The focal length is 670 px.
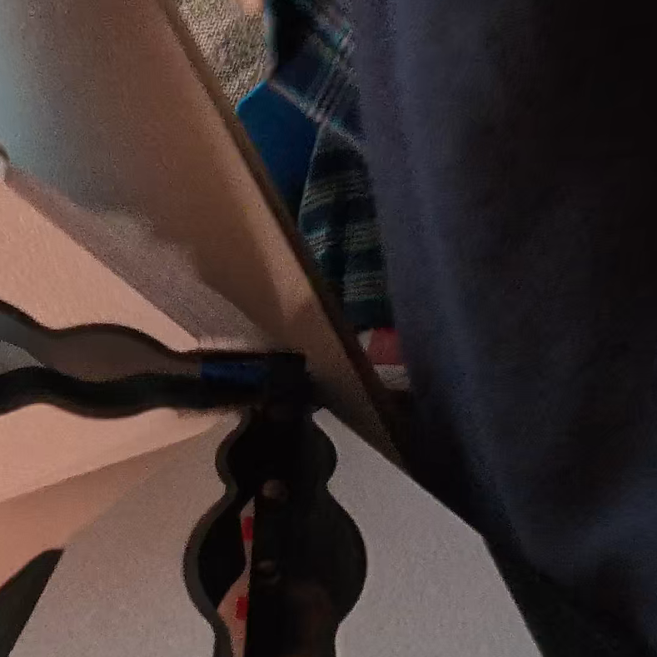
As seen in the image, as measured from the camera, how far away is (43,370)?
0.425 feet

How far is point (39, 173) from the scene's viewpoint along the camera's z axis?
0.631 ft

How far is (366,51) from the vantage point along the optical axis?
0.394 ft

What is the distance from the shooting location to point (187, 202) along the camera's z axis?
177 mm

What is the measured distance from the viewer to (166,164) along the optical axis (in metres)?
0.181
